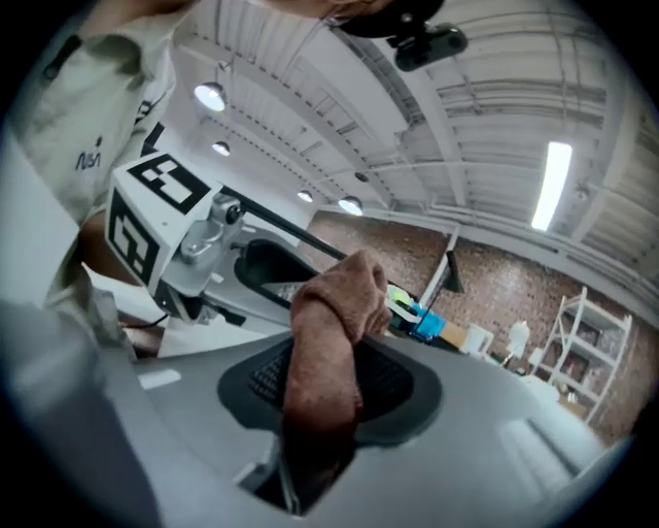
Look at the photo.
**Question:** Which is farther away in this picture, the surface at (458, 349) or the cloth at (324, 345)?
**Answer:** It would be the surface at (458, 349).

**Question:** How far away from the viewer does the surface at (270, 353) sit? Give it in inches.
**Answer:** It's roughly 2.6 in from the lens.

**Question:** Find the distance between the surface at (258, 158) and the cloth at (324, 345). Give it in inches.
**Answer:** About 254.5 in, straight-line.

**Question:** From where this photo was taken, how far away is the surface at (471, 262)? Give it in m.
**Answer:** The surface at (471, 262) sits about 2.164 m away.

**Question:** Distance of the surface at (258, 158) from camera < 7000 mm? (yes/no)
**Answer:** Yes.

